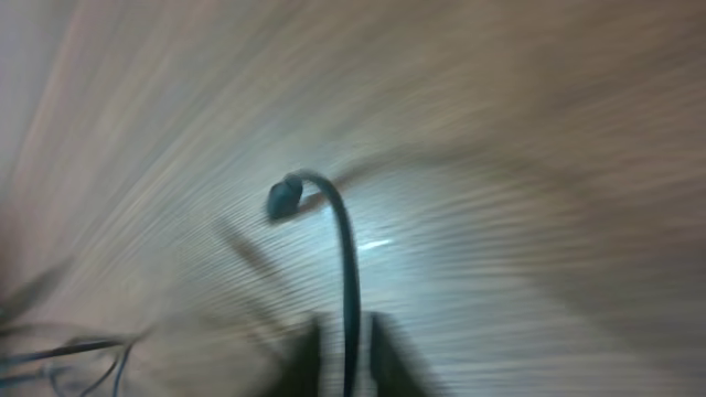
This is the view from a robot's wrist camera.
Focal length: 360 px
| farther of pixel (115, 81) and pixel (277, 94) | pixel (115, 81) |
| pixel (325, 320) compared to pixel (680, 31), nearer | pixel (680, 31) |
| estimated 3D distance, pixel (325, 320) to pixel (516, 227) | 100 millimetres |
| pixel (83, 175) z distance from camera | 383 millimetres |
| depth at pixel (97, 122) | 350 millimetres |
